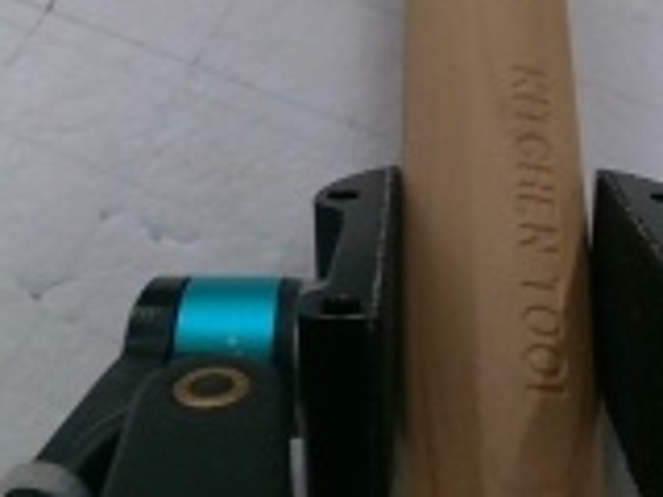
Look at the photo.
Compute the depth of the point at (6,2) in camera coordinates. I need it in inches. approximately 5.2 inches
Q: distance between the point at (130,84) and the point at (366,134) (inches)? approximately 1.3 inches
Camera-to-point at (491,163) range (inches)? approximately 3.4 inches
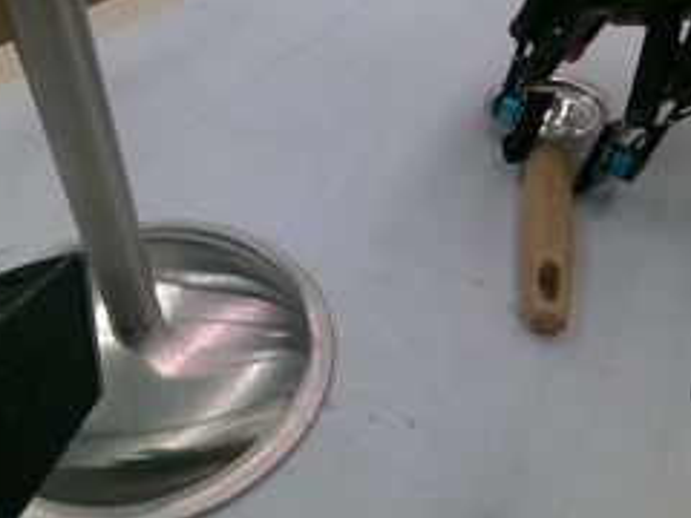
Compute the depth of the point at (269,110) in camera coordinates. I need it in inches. approximately 14.9 inches
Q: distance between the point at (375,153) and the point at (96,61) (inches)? approximately 7.9 inches
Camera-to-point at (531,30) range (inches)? approximately 12.2 inches
